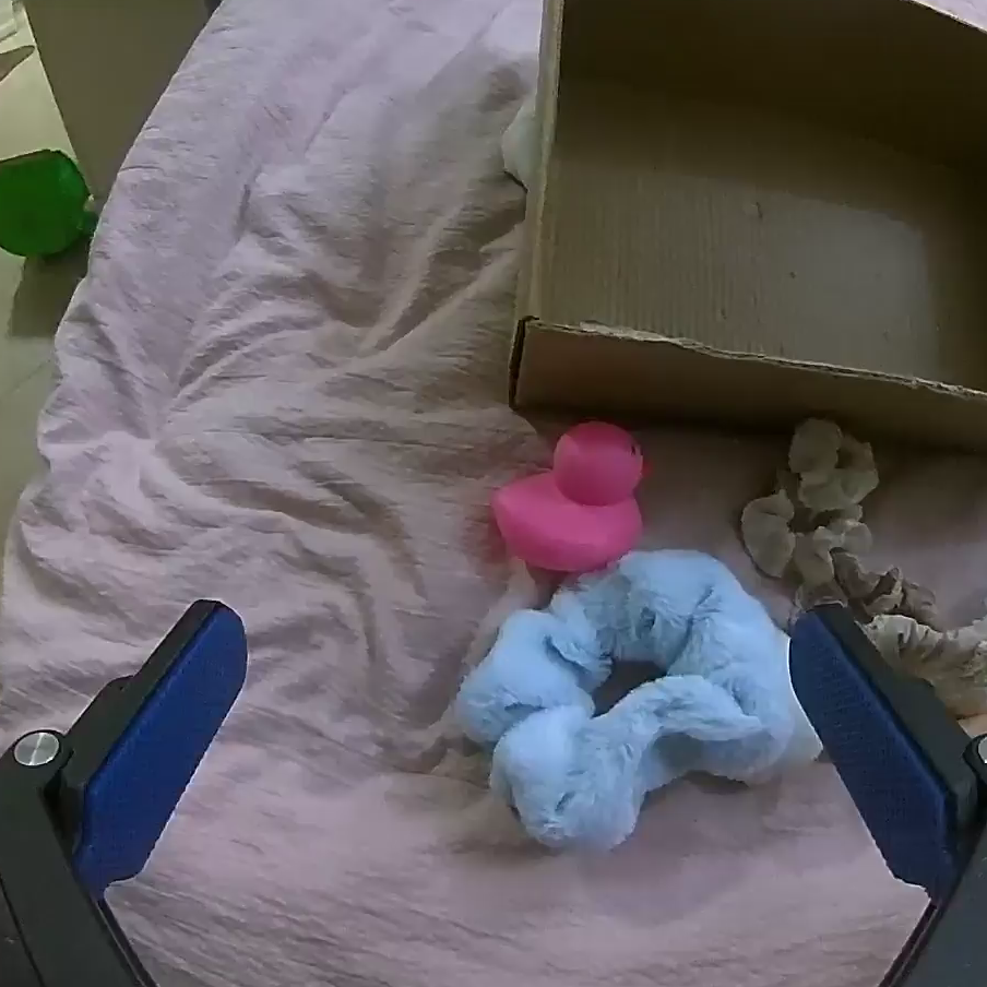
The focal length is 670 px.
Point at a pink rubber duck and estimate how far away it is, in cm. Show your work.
Position in the image: (577, 504)
Endpoints: (517, 559), (641, 453)
Size in pixels = √((641 − 517)² + (559 − 453)²) = 163 px
Physical size ≈ 5.0 cm
Distance from the camera = focal length × physical size / size in pixels = 670 × 5.0 / 163 = 20.6 cm
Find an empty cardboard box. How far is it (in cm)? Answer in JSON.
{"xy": [800, 368], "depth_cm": 17.6}
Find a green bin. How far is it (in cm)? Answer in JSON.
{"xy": [23, 205], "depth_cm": 83.6}
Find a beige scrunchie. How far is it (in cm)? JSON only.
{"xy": [816, 504], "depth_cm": 22.3}
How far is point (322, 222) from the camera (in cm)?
30.7
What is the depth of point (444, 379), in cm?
25.8
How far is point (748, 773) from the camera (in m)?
0.155
